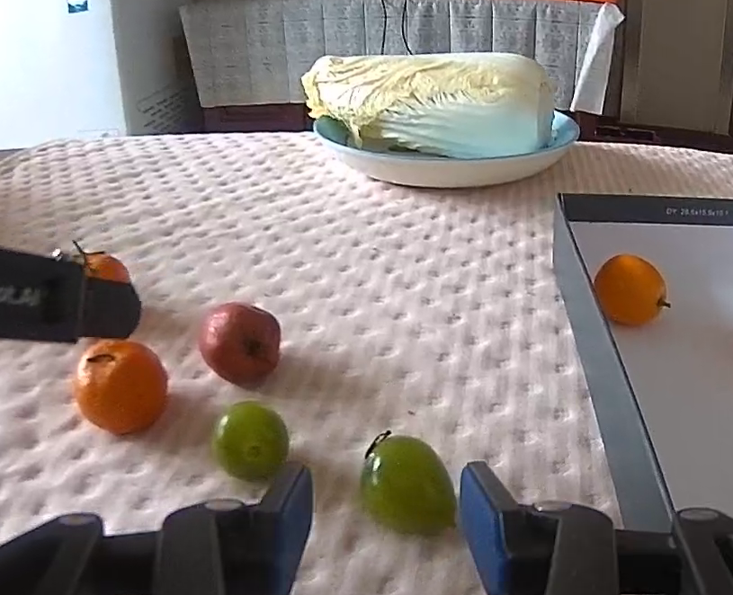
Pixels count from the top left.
> Which is further off, the spot at 296,153 or the napa cabbage at 433,109?
The spot at 296,153
> how about the round green fruit at 249,439, is it farther than 40 centimetres from the camera
No
> Is the pale blue plate at 447,172 more in the foreground than the pointed green fruit at 406,497?
No
> Tell me the distance between the orange fruit at 629,290 and the pale blue plate at 447,172. I need it in cm.
17.9 centimetres
> Determine whether the grey box lid at 609,356 is located at a distance greater than 10 centimetres from the camera.
Yes
